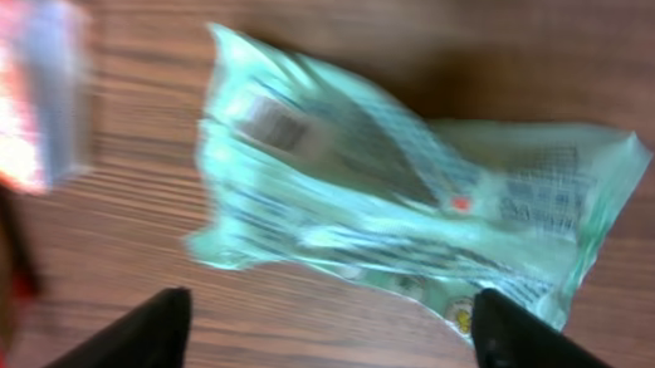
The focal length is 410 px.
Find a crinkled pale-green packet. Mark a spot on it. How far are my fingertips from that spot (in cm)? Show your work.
Where the fingertips would meet: pixel (329, 312), depth ~ 9.5 cm
Crinkled pale-green packet: pixel (441, 209), depth ~ 12.7 cm
Forward = object depth - fingertip depth = 12.7 - 9.5 = 3.2 cm
Right of the fingertips ~ 3.5 cm
Down from the fingertips ~ -2.0 cm
Straight-line distance = sqrt(forward**2 + right**2 + down**2) = sqrt(3.2**2 + 3.5**2 + (-2.0)**2) = 5.1 cm
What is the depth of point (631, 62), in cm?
11.0
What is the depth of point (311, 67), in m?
0.128
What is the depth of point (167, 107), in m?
0.152
